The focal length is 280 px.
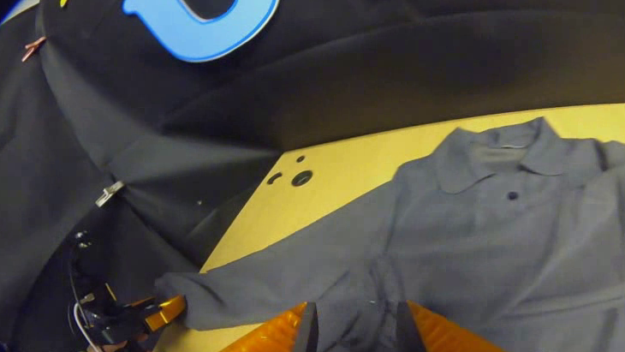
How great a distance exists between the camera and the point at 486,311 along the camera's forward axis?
19.3 centimetres

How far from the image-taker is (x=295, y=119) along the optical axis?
1.940 ft

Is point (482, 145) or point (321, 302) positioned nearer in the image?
point (321, 302)

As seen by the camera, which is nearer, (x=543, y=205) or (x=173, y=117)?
(x=543, y=205)

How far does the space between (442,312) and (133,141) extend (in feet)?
2.591

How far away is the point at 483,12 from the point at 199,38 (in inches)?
18.70

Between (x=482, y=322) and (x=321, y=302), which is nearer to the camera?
(x=482, y=322)

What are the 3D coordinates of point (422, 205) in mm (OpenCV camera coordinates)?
(155, 46, 364)

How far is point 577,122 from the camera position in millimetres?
309

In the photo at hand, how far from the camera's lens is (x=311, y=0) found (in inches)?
13.14

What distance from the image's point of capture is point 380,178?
0.465 m

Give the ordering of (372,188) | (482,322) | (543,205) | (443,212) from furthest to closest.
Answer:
(372,188) > (443,212) > (543,205) > (482,322)

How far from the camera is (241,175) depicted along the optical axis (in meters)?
0.738

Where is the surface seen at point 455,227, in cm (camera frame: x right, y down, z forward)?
(17.9, 7.3, 30.5)

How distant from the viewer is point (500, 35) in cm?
29.1

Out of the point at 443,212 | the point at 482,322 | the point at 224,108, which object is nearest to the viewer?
the point at 482,322

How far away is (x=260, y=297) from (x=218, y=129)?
482 mm

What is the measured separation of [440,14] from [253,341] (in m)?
0.452

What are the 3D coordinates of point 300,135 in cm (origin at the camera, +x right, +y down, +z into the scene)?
(-2.9, -10.7, 64.2)

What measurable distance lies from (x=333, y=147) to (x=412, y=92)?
0.806ft

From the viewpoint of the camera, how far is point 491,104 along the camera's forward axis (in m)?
0.416

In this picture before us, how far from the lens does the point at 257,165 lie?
28.89 inches

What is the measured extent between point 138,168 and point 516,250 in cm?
84.3
